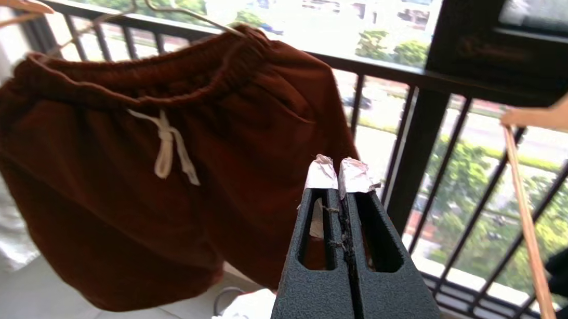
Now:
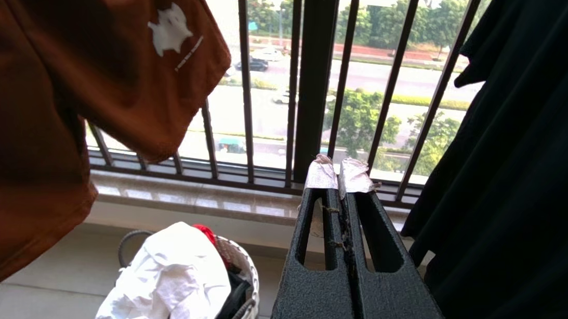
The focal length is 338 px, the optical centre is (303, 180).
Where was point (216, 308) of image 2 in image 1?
out of view
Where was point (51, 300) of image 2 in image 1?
[156, 314]
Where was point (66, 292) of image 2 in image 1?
[167, 311]
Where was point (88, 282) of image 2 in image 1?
[185, 308]
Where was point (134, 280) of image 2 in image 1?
out of view
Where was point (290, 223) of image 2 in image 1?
hidden
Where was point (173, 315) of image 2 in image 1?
out of view
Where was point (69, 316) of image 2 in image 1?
out of view
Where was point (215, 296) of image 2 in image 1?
out of view
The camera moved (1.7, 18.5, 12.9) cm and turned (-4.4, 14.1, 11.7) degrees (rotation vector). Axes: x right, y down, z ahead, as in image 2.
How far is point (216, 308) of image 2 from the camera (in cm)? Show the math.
Match in image 1: out of view, so can't triangulate
Estimated depth: about 74.3 cm
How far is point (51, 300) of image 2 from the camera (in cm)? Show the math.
Match in image 1: (156, 314)
Lens distortion: small
Corrected for the turn = (156, 314) rotated by (4.4, -14.1, -11.7) degrees = (84, 340)
Disparity in y = 340 - 300 = 40 px
Pixels from centre = 340 - 180 = 160 px
Depth = (focal length * move down - pixels from centre * move ahead) / disparity = (338 * 18.5 - 160 * 12.9) / 40 = (6253 - 2064) / 40 = 4189 / 40 = 104.7 cm
